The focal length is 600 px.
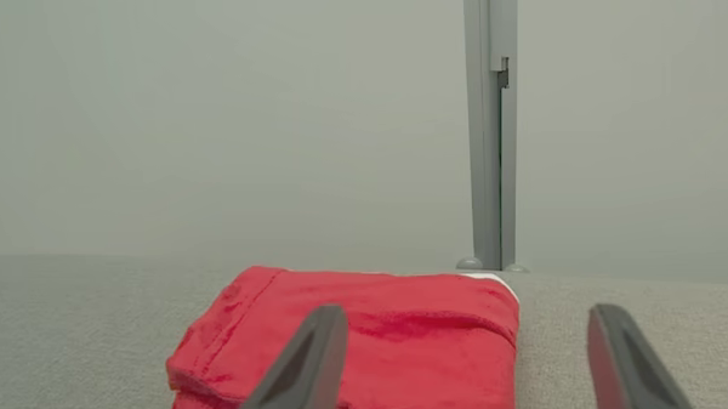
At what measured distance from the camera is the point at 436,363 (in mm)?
276

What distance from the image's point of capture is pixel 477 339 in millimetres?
294

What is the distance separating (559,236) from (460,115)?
0.667 feet

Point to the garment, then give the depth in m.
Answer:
[370,388], 0.243 m

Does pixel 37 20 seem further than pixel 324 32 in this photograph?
Yes

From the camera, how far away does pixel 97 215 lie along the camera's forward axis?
1.032m

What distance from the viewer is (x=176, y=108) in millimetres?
913

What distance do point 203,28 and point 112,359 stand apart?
0.572 m

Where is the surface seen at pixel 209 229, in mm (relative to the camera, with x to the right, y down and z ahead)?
(-235, 42, 968)

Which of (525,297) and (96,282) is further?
(96,282)

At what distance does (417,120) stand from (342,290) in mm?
496

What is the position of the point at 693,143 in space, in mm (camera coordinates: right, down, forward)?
(385, -74, 662)

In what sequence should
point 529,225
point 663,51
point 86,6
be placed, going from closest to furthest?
1. point 663,51
2. point 529,225
3. point 86,6

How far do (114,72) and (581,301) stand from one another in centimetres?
76.6

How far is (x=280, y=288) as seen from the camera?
1.109 ft

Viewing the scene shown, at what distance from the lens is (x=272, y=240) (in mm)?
934

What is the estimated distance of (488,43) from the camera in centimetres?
73.0

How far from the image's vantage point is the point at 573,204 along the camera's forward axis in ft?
2.425
